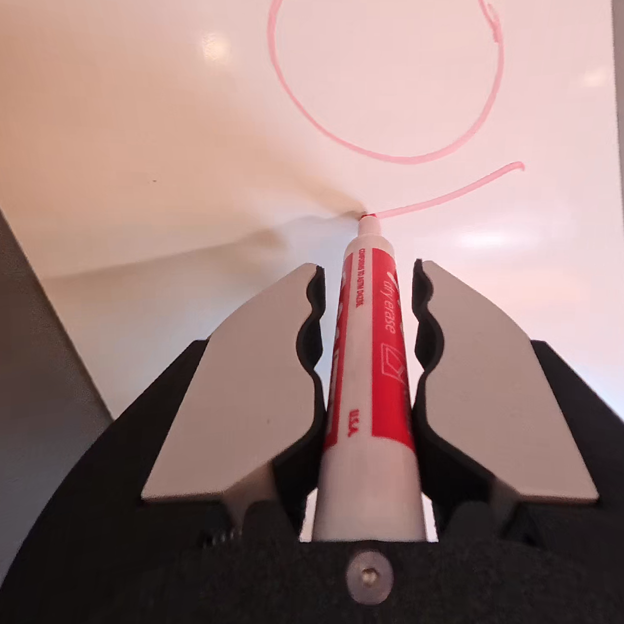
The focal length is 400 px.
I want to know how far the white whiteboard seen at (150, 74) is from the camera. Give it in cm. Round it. 14 centimetres
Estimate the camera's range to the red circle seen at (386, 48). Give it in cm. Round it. 14 centimetres
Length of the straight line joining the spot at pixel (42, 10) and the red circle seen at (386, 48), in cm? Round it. 11 centimetres
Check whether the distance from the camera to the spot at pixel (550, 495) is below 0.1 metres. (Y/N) Y
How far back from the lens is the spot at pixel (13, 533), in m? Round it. 0.18 metres
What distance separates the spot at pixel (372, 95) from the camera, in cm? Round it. 14 centimetres
